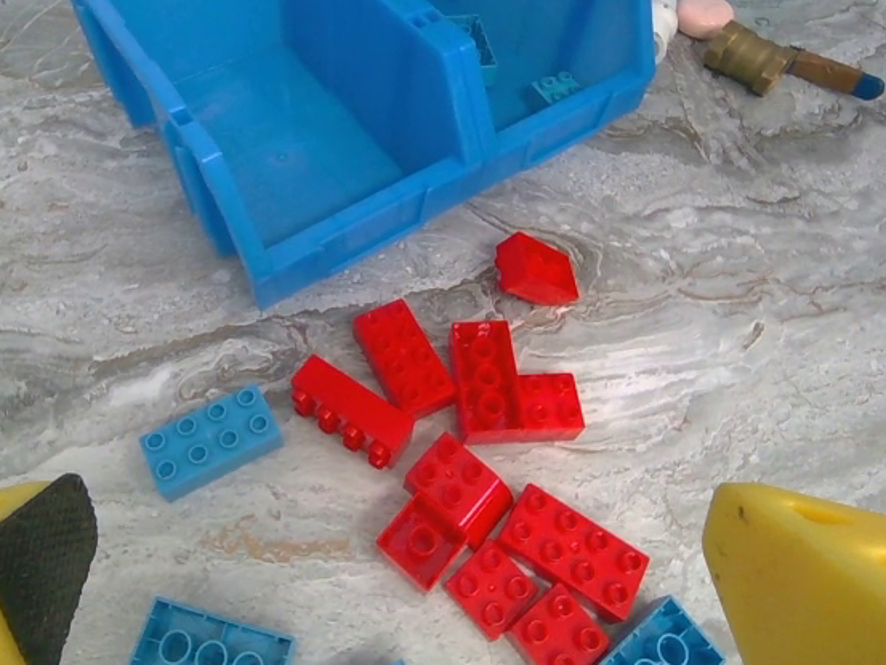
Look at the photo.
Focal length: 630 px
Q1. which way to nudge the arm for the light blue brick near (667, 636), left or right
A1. right

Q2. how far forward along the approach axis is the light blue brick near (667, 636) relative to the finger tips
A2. roughly 108 millimeters

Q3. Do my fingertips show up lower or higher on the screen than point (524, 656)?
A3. higher

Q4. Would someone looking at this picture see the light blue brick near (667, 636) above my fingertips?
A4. no

